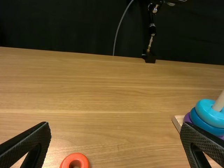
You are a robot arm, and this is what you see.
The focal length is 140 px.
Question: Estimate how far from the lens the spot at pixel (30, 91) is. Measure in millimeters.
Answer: The camera is 340 mm from the spot at pixel (30, 91).

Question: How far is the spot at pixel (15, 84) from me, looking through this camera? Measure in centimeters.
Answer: Roughly 35.5 cm.

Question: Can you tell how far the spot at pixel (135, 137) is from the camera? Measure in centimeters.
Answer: Depth: 27.0 cm.

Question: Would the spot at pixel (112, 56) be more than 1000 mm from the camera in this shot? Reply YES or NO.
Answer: NO

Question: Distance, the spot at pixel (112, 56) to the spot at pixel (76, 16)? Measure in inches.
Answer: 8.9 in or so.

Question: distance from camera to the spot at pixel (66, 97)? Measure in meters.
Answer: That's 0.342 m.

